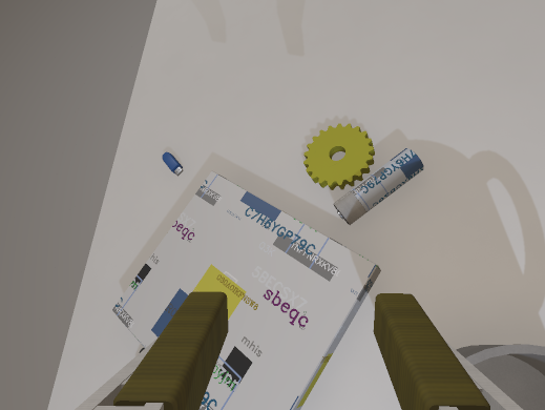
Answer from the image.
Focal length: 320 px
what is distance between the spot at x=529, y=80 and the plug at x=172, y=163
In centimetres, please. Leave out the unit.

32.6

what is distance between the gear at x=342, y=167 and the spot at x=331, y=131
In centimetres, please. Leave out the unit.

3.8

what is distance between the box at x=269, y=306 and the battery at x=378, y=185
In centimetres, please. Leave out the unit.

11.7

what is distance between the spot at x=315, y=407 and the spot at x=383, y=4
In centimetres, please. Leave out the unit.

36.9

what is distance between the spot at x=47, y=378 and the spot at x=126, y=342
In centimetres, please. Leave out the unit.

118.1

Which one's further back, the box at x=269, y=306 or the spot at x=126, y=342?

spot at x=126, y=342

